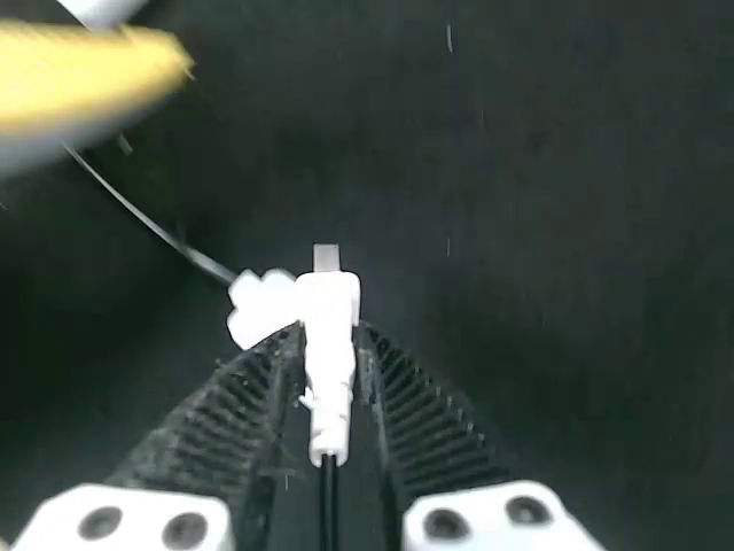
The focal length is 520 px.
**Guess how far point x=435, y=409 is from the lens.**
98 mm

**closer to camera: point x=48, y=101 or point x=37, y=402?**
point x=48, y=101

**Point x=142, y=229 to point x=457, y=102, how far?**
122 mm

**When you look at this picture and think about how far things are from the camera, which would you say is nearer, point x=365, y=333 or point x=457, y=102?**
point x=365, y=333

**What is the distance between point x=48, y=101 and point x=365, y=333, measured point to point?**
82 mm

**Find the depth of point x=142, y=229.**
186 mm

